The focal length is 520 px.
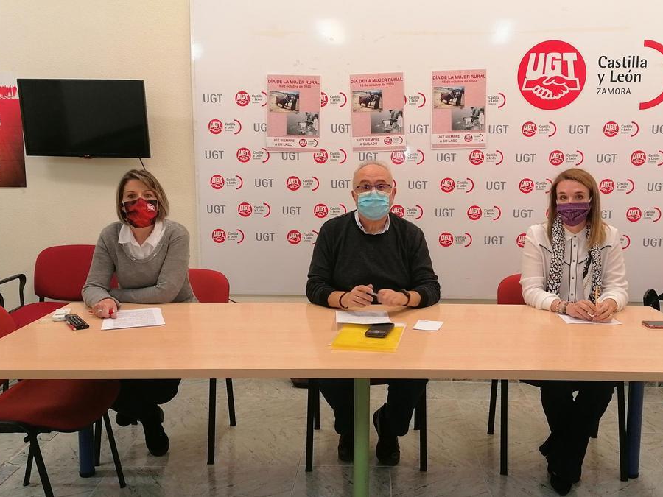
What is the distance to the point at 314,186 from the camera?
3.40 meters

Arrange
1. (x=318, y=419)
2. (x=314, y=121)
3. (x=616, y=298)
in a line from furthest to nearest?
(x=314, y=121), (x=318, y=419), (x=616, y=298)

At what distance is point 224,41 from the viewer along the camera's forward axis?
332cm

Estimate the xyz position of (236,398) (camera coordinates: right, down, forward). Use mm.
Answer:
(-588, 936, 3295)

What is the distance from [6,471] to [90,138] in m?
1.94

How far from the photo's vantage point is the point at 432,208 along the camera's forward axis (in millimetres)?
3339

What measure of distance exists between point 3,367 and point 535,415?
8.51ft

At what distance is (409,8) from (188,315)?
2278mm

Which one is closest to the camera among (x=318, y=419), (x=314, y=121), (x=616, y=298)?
(x=616, y=298)

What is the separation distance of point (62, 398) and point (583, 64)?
325 cm

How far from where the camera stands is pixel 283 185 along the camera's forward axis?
3.42m

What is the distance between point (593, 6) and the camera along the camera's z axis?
3048mm

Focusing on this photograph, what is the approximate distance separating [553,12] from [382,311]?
7.35 ft

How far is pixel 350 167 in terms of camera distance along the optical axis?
11.0ft

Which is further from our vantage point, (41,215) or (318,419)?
(41,215)

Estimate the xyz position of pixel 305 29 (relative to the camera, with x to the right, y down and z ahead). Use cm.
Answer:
(-16, -137, 327)

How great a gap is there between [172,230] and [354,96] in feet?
4.76

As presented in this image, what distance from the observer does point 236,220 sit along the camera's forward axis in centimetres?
349

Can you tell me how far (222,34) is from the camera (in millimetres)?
3322

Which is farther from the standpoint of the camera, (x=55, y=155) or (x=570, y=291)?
(x=55, y=155)

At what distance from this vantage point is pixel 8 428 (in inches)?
71.4

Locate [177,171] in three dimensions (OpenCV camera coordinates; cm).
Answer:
(-100, -50, 351)
